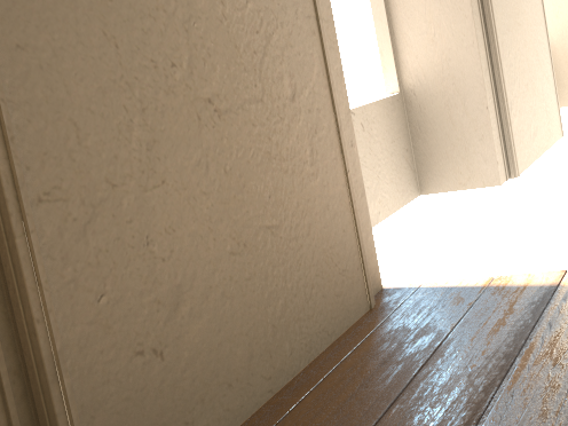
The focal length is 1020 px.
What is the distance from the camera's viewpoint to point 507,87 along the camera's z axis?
10948mm

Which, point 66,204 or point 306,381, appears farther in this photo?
point 306,381

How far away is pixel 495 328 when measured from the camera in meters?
5.68

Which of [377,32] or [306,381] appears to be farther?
[377,32]

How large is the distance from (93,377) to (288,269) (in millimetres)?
1795

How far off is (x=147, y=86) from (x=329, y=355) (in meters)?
2.04

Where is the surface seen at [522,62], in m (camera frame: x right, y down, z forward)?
(2.83, -1.79, 11.80)

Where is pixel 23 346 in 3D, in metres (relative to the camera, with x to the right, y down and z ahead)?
(-0.93, 0.48, 3.80)

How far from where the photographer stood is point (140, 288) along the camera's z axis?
14.4ft

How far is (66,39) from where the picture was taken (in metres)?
4.12

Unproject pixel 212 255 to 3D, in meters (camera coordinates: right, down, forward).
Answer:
(-0.34, 0.20, 4.94)

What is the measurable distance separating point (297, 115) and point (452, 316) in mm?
1531

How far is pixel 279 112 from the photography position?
5.77m

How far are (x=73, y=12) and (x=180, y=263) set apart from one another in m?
1.21

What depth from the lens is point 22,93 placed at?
3.85m

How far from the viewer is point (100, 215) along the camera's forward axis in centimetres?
419

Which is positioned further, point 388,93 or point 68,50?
point 388,93

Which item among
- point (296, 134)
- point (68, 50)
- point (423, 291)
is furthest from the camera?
point (423, 291)

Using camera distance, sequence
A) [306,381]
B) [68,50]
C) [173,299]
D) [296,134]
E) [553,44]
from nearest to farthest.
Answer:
[68,50]
[173,299]
[306,381]
[296,134]
[553,44]

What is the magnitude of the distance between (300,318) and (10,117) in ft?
7.88

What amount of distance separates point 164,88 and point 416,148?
6446 millimetres

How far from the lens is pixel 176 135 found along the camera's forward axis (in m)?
4.77

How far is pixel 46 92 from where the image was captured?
3.97 m
